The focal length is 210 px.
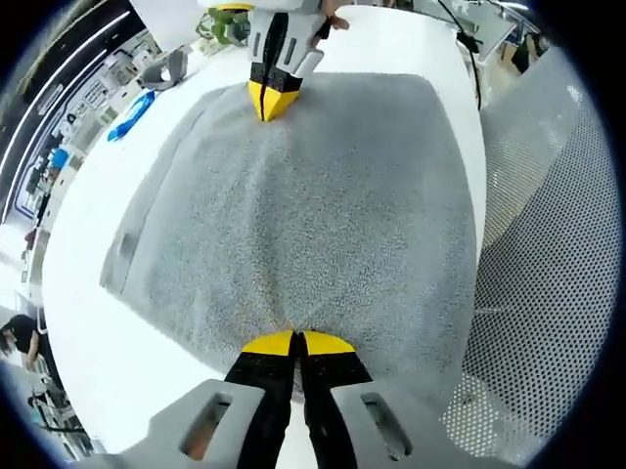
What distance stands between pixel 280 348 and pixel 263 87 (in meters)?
0.21

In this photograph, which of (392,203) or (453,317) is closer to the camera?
(453,317)

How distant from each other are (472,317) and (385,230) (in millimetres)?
88

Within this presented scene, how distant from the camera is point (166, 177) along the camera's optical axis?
20.0 cm

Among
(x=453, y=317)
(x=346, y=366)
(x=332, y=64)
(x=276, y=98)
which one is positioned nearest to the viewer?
(x=346, y=366)

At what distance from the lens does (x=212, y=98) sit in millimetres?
259

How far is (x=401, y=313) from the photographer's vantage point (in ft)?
0.35

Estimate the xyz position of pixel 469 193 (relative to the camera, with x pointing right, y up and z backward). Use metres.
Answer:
(0.139, 0.037, -0.130)

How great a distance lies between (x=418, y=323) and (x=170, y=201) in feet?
0.78

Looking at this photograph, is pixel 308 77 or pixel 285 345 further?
pixel 308 77

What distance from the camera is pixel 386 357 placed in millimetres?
100

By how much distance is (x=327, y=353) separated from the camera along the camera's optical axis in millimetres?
81

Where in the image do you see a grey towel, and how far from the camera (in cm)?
(313,205), 14.4 cm

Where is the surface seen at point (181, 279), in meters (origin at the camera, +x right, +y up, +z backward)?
(-0.100, -0.034, -0.143)

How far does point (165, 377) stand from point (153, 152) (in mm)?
307

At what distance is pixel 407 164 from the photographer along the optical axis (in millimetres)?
143

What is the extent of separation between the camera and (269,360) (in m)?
0.08

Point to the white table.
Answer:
[88,322]

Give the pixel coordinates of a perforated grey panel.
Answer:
[548, 283]

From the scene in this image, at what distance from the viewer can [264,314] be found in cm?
12.3
